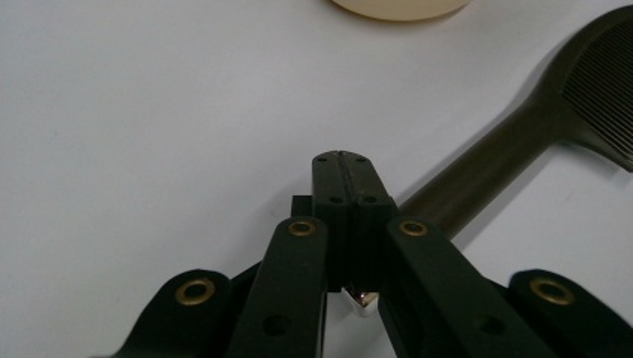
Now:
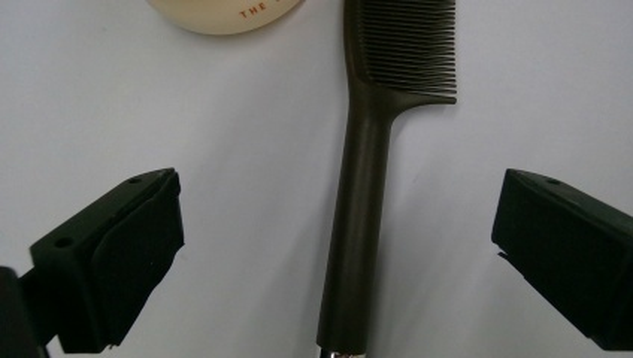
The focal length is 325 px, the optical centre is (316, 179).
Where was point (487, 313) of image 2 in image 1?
out of view
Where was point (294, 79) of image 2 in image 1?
[439, 75]
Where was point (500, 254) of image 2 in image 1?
out of view
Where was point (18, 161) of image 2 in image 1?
[110, 76]
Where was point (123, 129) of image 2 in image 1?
[239, 74]
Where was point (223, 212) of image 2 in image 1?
hidden
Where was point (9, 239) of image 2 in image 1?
[66, 148]
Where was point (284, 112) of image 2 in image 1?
[425, 101]
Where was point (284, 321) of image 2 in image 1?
hidden
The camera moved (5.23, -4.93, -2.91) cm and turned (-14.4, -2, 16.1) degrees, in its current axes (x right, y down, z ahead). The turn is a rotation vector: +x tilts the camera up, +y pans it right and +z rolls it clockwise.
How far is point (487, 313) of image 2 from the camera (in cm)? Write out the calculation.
In image 1: out of view, so can't triangulate
Estimated depth ≈ 12.7 cm
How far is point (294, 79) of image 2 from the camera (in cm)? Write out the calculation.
In image 1: (439, 75)
Lens distortion: small
Corrected for the turn = (439, 75) rotated by (14.4, 2, -16.1) degrees = (419, -65)
Disparity in y = -65 − 79 = -144 px
Pixels from centre = -65 − 179 = -244 px
Depth = (focal length × move down − pixels from centre × move ahead) ÷ disparity = (325 × (-4.93) − (-244) × (-2.91)) ÷ (-144) = (-1602.25 − 710.04) ÷ (-144) = -2312.29 ÷ (-144) = 16.1 cm
